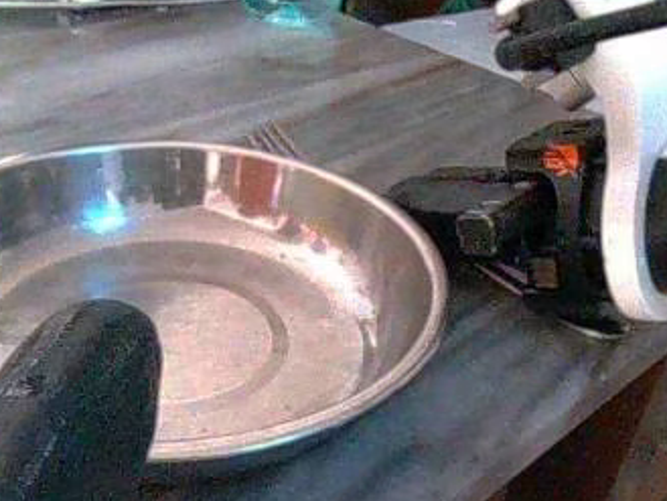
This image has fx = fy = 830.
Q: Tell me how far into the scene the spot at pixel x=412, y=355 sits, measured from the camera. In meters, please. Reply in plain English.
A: It's about 0.212 m away.
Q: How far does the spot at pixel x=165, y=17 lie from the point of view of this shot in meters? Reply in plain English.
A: It's about 0.565 m away.
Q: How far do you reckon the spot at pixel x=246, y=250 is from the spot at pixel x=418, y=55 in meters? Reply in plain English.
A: Somewhere around 0.305 m.
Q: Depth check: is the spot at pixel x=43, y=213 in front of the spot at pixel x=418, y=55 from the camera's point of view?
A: Yes
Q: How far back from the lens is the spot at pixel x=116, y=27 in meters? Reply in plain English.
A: Somewhere near 0.533 m.
